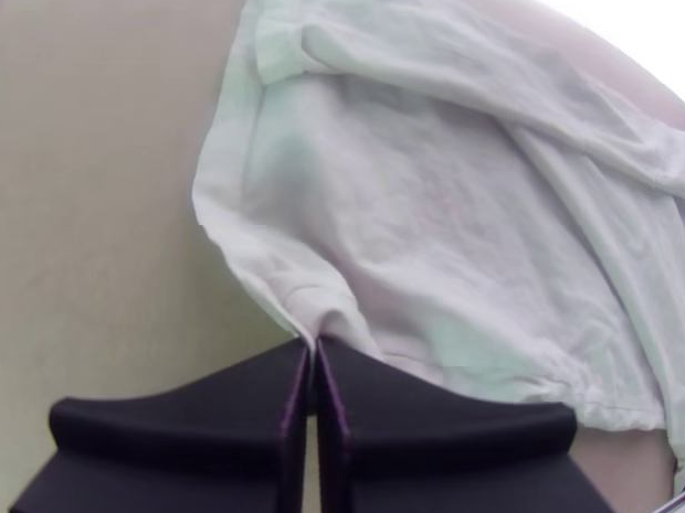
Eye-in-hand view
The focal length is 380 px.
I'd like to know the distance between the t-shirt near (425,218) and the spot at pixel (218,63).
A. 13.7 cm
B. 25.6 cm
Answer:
A
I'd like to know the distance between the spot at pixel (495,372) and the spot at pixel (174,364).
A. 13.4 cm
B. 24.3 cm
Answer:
A
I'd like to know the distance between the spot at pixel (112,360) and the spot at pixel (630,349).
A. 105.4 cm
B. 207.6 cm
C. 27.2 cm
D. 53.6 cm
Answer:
C
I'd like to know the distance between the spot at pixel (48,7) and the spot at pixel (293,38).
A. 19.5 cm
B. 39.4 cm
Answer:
A
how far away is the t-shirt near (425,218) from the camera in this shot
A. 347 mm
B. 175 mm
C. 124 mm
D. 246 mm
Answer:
B
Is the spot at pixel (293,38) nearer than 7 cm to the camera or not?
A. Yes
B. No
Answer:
B
